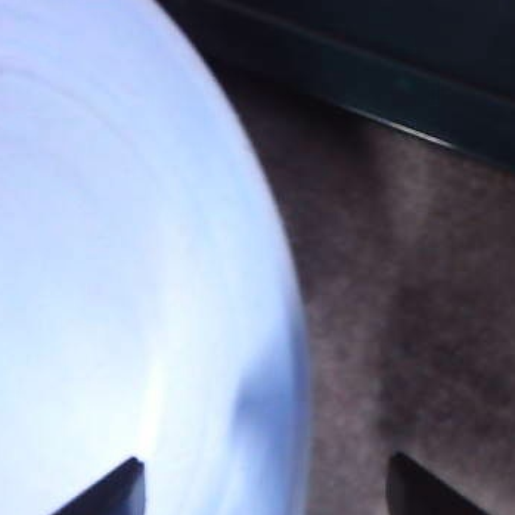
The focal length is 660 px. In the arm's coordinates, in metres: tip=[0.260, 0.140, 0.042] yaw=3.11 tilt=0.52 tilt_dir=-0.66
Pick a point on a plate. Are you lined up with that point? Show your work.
Plate: at (39, 282)
Spot straight below the gripper: (274, 471)
Offset right in the picture ≈ -0.063 m
Offset up in the picture ≈ 0.034 m
Picture right, in the arm's axes = (cos(yaw), sin(yaw)) = (cos(3.11), sin(3.11)) = (-1.000, 0.032)
Picture up, in the arm's axes = (-sin(yaw), cos(yaw)) = (-0.032, -1.000)
Move = offset right × picture right + offset up × picture up = -0.063 × (-1.000, 0.032) + 0.034 × (-0.032, -1.000) = (0.062, -0.036) m
Goal = tip + move = (0.260, 0.140) + (0.062, -0.036) = (0.322, 0.104) m
Length of the move = √(0.062² + (-0.036)²) = 0.072 m
Lined up (within 0.02 m)? 0.072 ≥ 0.02, so no
